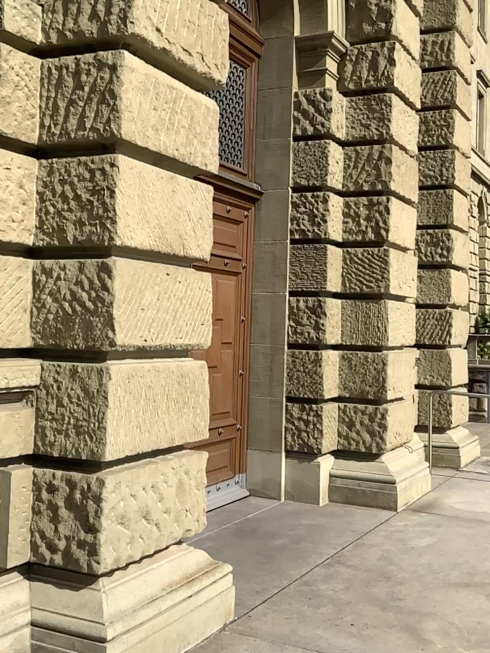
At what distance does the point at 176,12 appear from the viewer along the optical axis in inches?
165

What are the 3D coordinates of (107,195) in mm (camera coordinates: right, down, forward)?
(-671, -633, 3927)

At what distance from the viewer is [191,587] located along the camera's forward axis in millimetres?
4284

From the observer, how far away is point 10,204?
3.94 meters

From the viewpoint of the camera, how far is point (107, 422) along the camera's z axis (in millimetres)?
3862

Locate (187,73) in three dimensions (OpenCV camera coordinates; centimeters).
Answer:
(-31, -136, 428)

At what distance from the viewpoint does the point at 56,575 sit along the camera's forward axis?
4011 millimetres

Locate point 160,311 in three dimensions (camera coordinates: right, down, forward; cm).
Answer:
(-43, -8, 419)

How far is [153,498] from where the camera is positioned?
14.1 ft

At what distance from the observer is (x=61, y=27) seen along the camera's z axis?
4.02 metres

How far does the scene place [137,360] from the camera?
4.08 metres

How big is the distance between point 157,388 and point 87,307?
57cm

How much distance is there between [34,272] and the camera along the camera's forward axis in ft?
13.0
